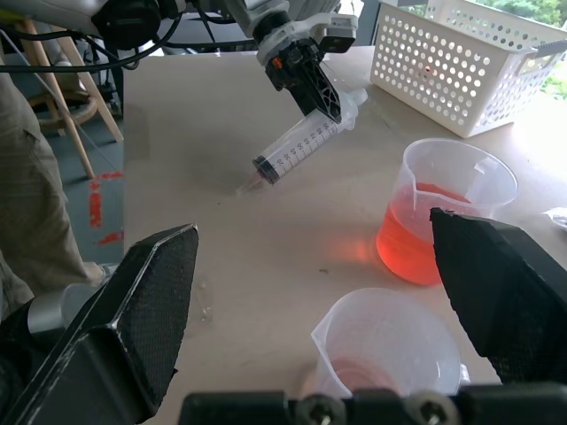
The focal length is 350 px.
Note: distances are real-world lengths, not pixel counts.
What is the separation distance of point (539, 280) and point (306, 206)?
0.276 meters

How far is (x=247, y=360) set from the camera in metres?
0.227

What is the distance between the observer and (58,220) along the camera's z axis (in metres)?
0.835

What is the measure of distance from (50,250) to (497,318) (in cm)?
99.4

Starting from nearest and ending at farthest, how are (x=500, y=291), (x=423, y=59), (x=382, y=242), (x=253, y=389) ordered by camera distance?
(x=500, y=291), (x=253, y=389), (x=382, y=242), (x=423, y=59)

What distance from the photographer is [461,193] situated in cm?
29.6

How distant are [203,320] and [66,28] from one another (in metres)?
0.316

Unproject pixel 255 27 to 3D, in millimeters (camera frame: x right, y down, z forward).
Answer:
(-24, -181, 338)

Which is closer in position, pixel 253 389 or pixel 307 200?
pixel 253 389

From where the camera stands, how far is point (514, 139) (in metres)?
0.464

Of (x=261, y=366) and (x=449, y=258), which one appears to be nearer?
(x=449, y=258)

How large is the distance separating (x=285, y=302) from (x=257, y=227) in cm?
7.9

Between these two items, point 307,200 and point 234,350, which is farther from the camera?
point 307,200

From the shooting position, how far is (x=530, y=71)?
443mm

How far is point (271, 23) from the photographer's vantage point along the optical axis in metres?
0.332

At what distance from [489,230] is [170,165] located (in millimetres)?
342

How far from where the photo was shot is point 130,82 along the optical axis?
52.0cm

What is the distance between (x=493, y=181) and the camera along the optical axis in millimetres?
269

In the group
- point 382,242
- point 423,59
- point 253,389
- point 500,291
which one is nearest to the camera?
point 500,291

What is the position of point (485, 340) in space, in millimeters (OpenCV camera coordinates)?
(44, 27, 74)

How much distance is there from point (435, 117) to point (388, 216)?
0.933 feet

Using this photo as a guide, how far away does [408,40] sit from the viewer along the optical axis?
48.4cm

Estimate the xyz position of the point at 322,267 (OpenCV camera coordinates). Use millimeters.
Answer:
(35, 45, 290)
